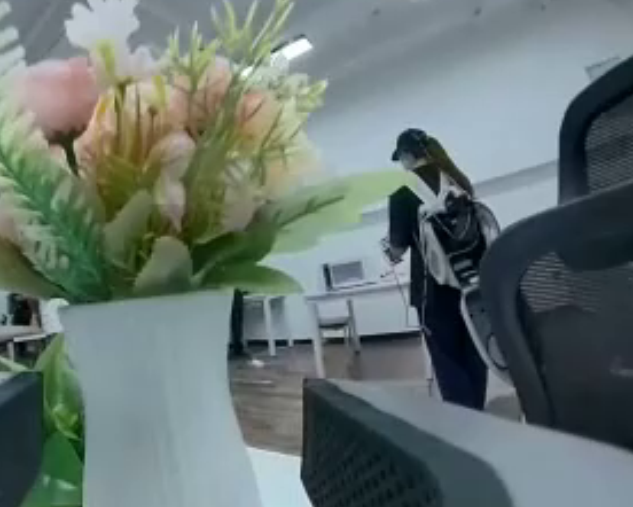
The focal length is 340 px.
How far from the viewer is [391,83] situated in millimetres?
4136

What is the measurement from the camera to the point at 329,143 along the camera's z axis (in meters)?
4.546

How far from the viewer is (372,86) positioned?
4.224 metres

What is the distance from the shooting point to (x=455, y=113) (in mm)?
3935

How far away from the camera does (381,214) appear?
4477 mm

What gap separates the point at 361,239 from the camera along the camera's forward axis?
4619 millimetres

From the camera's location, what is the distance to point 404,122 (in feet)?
13.646

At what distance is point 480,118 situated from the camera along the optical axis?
12.600 feet

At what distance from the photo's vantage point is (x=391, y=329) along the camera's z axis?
4512mm
